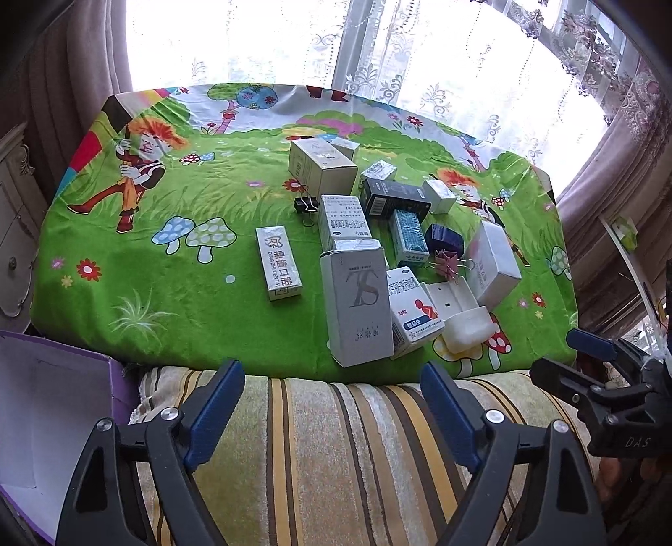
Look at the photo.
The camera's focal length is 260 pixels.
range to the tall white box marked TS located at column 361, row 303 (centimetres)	18.2
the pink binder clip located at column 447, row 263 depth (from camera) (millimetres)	264
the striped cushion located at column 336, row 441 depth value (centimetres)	12.7
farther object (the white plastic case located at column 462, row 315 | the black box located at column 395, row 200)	black box
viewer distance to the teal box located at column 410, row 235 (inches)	10.8
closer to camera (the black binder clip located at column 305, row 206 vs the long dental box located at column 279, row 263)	long dental box
